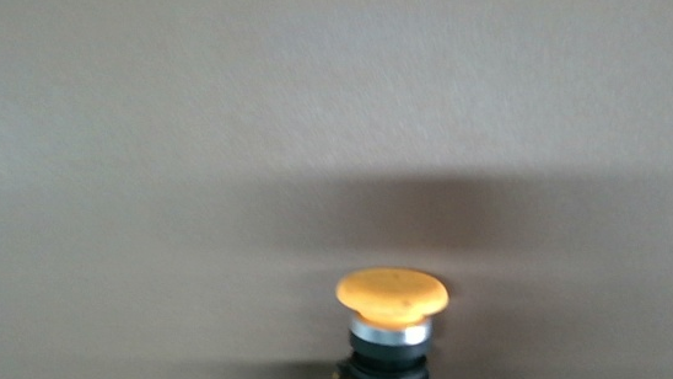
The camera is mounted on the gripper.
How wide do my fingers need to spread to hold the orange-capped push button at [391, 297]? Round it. About 4 cm across.
